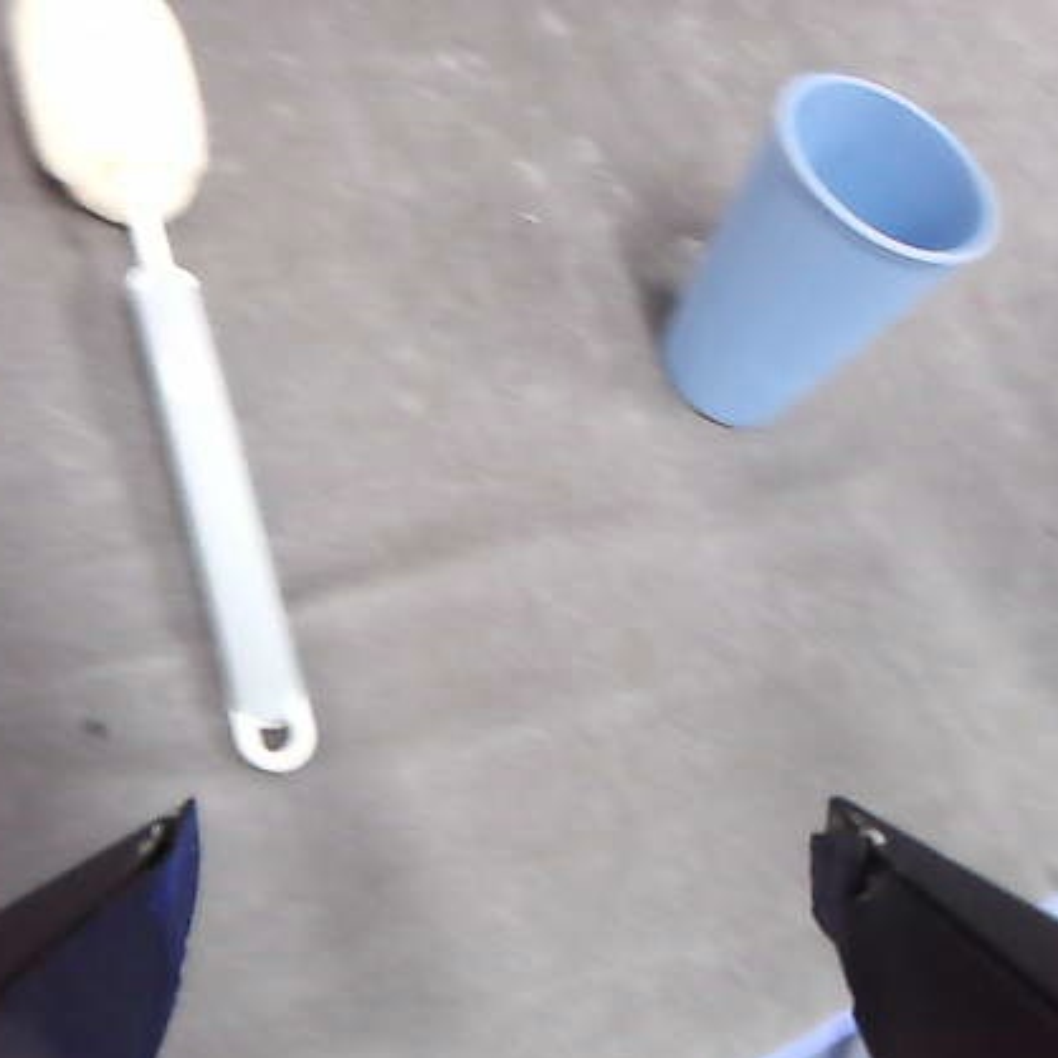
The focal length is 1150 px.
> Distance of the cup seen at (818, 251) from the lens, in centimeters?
35.3 cm
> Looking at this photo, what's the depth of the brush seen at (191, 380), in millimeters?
345 mm
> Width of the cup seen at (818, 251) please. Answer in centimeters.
7.2 cm
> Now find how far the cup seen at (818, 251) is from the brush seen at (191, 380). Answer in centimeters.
19.5 cm
